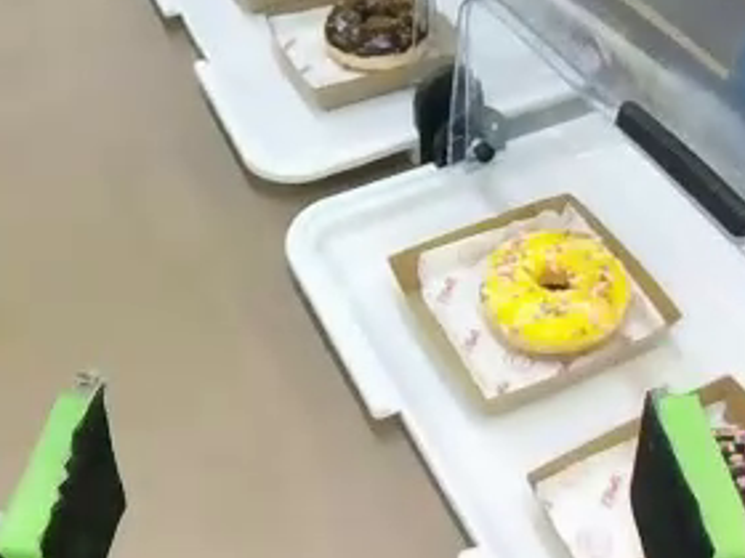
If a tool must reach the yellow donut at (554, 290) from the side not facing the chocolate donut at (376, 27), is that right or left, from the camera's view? right
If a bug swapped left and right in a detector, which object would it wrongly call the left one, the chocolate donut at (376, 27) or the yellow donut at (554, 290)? the yellow donut
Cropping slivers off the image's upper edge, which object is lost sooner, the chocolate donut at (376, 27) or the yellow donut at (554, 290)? the chocolate donut
